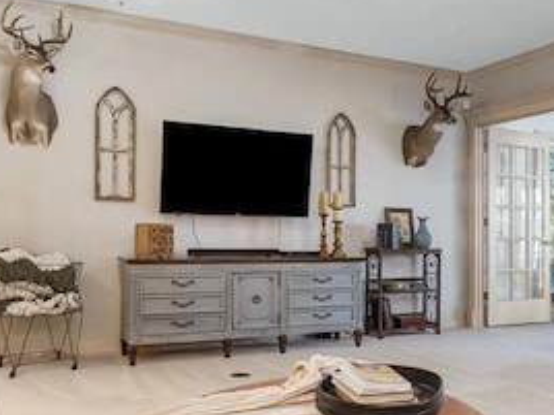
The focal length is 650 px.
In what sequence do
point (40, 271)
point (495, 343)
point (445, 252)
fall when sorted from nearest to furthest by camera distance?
point (40, 271)
point (495, 343)
point (445, 252)

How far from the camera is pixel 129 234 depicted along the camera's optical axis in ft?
17.4

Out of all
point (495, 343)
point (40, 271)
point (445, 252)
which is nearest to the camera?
point (40, 271)

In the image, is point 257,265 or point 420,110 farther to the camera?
point 420,110

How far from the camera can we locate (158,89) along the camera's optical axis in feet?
17.7

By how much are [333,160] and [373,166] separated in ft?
1.38

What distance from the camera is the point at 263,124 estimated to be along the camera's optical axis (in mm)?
5725

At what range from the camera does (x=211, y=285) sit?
4974 mm

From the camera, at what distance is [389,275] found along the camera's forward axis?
6.21 meters

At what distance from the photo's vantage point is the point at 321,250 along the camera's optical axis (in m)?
5.55

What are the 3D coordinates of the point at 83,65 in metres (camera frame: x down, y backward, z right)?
(-1.08, -5.21, -1.42)

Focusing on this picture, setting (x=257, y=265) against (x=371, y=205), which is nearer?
(x=257, y=265)

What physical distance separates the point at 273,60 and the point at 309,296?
6.83 ft

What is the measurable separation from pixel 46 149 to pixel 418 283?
11.0ft

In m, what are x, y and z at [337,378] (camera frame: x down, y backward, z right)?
(0.48, -1.83, 0.18)

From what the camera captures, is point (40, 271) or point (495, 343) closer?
point (40, 271)

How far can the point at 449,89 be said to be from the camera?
21.5 feet

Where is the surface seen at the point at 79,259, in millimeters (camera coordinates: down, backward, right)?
(387, -5140, -1438)

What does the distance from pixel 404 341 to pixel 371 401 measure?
4034mm

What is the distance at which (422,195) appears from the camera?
635 centimetres

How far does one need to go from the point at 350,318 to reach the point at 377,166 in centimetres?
157

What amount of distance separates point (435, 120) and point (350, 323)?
6.82 feet

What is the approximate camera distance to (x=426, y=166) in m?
6.38
